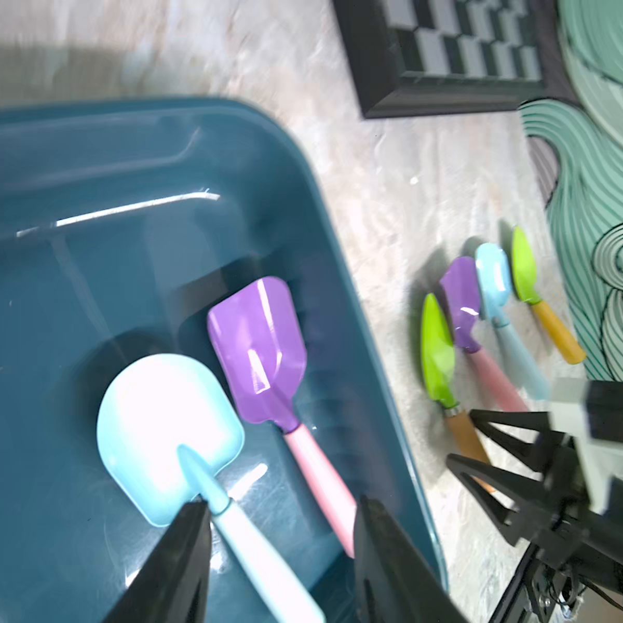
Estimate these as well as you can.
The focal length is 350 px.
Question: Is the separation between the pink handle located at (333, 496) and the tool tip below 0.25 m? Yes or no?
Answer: yes

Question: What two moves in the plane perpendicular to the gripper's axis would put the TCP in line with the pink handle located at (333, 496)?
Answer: right by 0.037 m and down by 0.134 m

